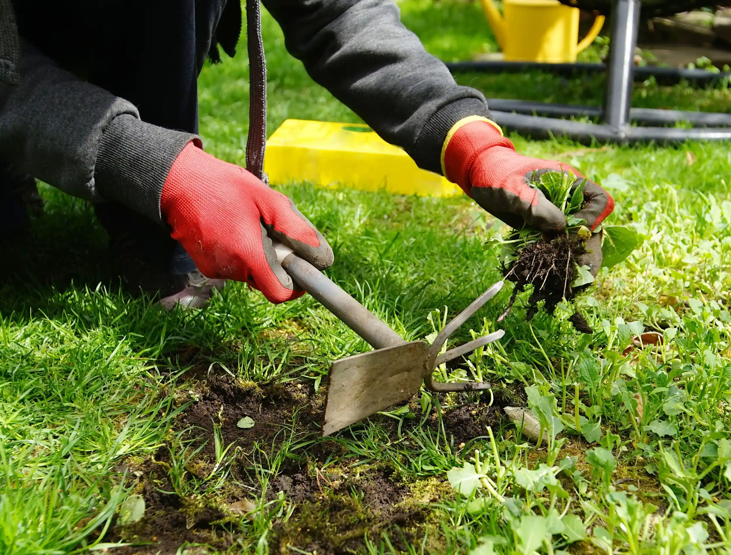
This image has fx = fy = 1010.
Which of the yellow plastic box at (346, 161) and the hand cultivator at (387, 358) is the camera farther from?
yellow plastic box

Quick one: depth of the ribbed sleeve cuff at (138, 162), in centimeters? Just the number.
97

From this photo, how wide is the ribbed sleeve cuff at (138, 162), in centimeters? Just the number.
8

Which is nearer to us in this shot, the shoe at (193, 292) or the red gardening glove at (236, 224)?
red gardening glove

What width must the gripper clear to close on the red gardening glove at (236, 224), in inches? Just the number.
4

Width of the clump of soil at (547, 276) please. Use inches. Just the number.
3

